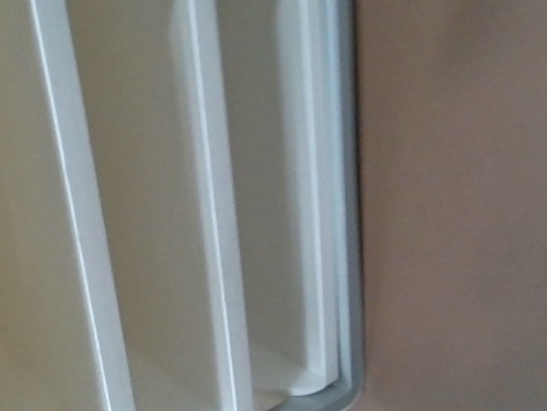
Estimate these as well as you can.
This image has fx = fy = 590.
Pixel (396, 280) sits 320 millimetres from the camera.
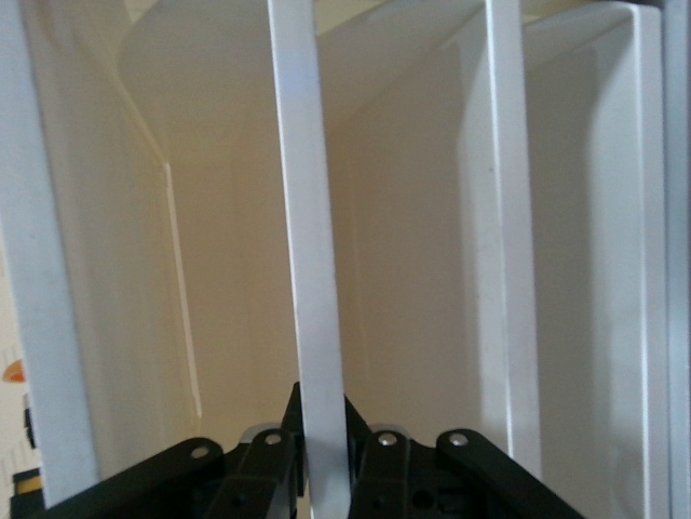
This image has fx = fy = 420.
Pixel (168, 118) sits 253 millimetres from the camera.
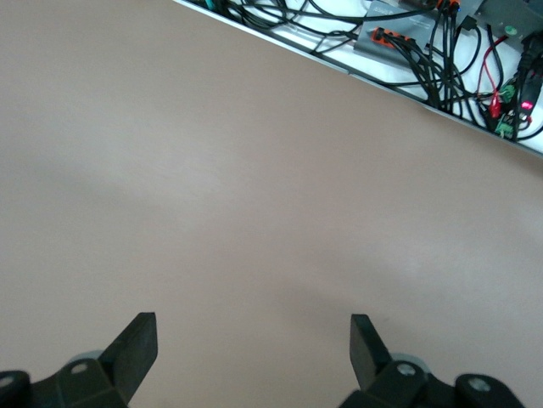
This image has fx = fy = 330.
Pixel (387, 325) sits 479 millimetres from the camera.
